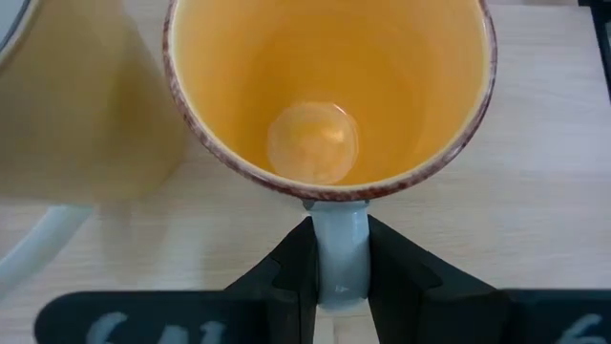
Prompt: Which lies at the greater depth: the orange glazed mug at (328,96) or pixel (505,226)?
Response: The farther one is pixel (505,226).

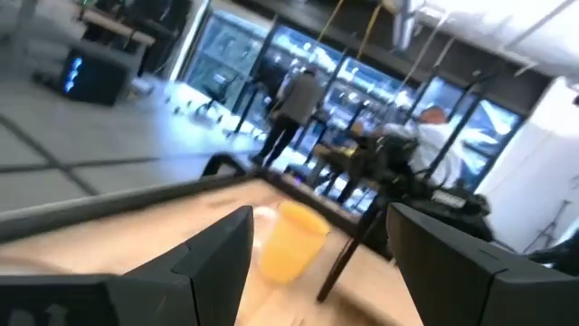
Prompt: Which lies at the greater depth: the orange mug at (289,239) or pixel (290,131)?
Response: The farther one is pixel (290,131).

